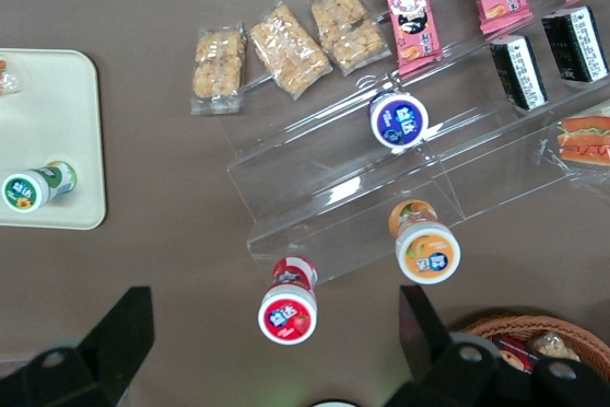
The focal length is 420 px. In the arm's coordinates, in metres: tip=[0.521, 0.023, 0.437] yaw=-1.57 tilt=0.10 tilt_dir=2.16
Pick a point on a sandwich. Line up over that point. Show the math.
Sandwich: pixel (609, 134)
Spot straight below the gripper: (326, 125)
Error right in the image ≈ 0.260 m
Error up in the image ≈ 0.018 m (measured parallel to the ground, though from here the point appears below the landing spot)
Image right, in the arm's axes = (cos(yaw), sin(yaw)) = (cos(-1.57), sin(-1.57)) = (0.001, -1.000)
Image up, in the arm's axes = (-sin(yaw), cos(yaw)) = (1.000, 0.001)
Move = error right * image right + error up * image up = 0.260 * (0.001, -1.000) + 0.018 * (1.000, 0.001) = (0.018, -0.260) m
Goal = tip + move = (0.521, 0.023) + (0.018, -0.260) = (0.539, -0.237) m
Distance to move = sqrt(0.018^2 + (-0.260)^2) = 0.261 m
Lined up before moving (within 0.02 m)? 0.261 >= 0.02, so no
